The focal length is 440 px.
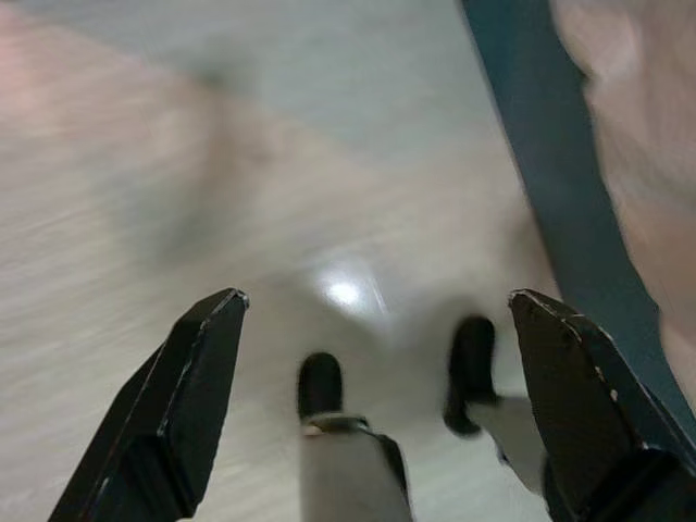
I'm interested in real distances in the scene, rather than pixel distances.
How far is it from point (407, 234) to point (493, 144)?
20.2cm

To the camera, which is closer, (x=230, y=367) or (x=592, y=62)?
(x=230, y=367)

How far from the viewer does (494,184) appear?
2.267 feet

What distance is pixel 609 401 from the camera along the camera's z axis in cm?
7.2

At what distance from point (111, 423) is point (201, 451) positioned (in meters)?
0.018

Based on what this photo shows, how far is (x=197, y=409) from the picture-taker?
3.05 inches

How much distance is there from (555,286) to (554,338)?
655 millimetres

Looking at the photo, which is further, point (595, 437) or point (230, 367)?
point (230, 367)

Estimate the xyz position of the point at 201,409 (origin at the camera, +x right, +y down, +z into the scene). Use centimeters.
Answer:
(-2.7, 2.7, 8.0)

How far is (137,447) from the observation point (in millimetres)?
66

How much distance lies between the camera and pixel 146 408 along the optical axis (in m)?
0.070

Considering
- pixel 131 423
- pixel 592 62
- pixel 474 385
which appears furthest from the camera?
pixel 474 385

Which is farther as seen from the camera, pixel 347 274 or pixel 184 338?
pixel 347 274

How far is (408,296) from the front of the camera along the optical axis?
659mm

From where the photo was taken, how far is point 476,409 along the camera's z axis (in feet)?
2.001

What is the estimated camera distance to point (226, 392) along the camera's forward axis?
94 mm

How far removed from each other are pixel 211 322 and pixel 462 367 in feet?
1.985

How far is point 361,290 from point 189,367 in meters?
0.580

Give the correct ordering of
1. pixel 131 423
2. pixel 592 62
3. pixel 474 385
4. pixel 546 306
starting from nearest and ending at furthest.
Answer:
pixel 131 423 < pixel 546 306 < pixel 592 62 < pixel 474 385

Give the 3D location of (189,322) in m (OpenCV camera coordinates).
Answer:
(-0.031, 0.013, 0.087)

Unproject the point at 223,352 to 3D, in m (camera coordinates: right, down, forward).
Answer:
(-0.026, 0.020, 0.093)

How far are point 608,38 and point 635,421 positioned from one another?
507mm

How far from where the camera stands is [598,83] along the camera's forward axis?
47.5cm
